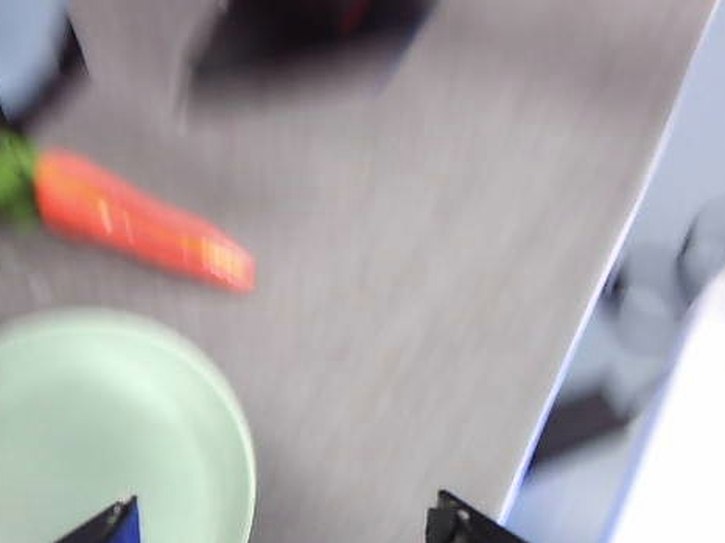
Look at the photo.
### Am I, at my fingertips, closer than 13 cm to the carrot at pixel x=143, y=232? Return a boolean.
false

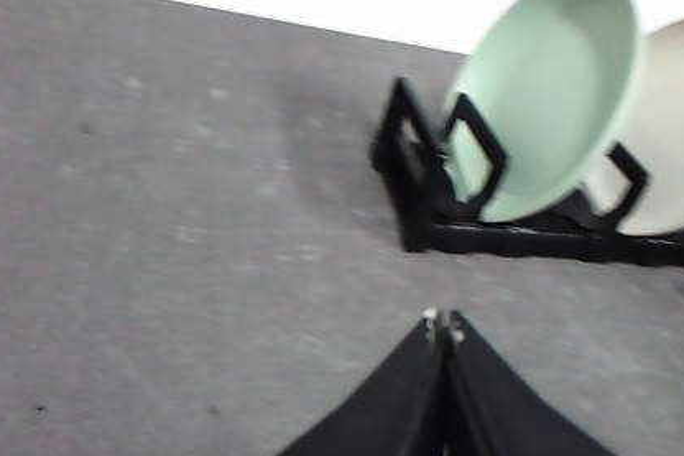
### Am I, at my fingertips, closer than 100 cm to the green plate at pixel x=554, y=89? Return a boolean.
true

